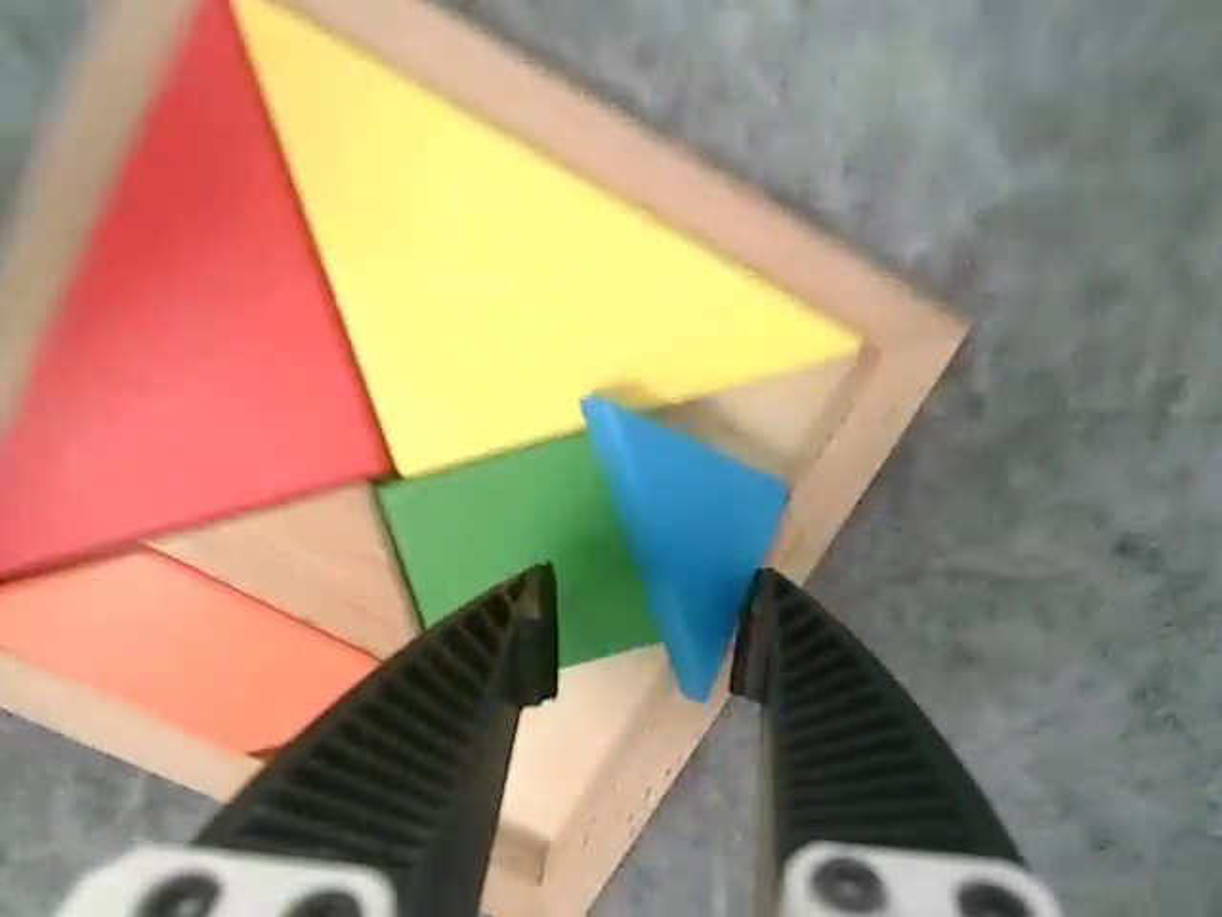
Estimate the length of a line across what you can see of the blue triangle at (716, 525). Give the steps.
Physical size ~ 2.4 cm
Edges: (634, 554), (785, 501)
Size in the image = sqrt((785 - 634)**2 + (554 - 501)**2) = 160 px
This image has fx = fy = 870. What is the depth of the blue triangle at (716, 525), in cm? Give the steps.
Distance from the camera = focal length * physical size / size in the image = 870 * 2.4 / 160 = 13.1 cm
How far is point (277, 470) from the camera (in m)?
0.13
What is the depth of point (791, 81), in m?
0.12
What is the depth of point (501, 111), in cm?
11.7
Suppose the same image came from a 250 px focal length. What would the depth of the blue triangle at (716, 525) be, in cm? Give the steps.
Distance from the camera = focal length * physical size / size in the image = 250 * 2.4 / 160 = 3.8 cm
